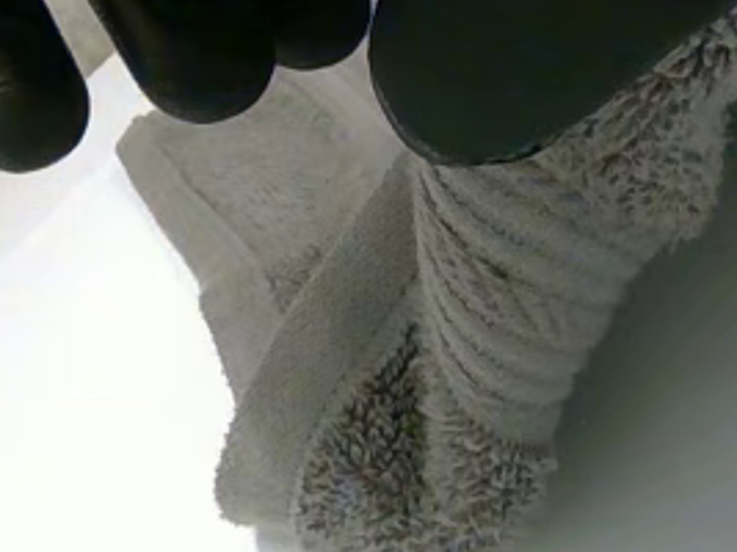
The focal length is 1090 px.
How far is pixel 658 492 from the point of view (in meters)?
0.166

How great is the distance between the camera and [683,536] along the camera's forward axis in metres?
0.159

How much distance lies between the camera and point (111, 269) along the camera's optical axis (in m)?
0.390

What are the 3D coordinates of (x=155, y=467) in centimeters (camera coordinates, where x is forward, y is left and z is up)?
(28.0, 5.4, -4.8)

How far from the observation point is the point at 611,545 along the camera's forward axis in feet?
0.544

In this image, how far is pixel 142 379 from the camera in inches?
12.50

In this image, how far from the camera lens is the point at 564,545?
0.563 ft

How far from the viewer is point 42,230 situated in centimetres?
48.0

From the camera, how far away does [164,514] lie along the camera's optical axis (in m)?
0.264

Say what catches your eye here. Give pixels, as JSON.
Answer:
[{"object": "towel", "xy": [506, 293]}]
